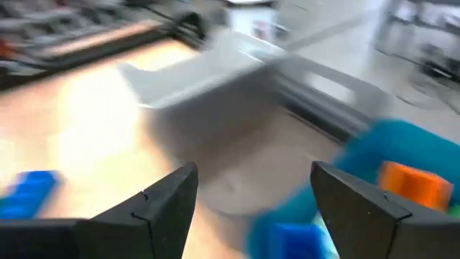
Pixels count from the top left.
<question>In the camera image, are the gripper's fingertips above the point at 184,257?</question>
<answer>Yes.</answer>
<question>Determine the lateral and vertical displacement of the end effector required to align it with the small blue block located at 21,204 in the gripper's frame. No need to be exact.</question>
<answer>Left: 22 cm; down: 10 cm.</answer>
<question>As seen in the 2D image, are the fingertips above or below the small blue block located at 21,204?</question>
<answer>Above.</answer>
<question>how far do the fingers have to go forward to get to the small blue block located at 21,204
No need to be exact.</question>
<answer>9 cm.</answer>
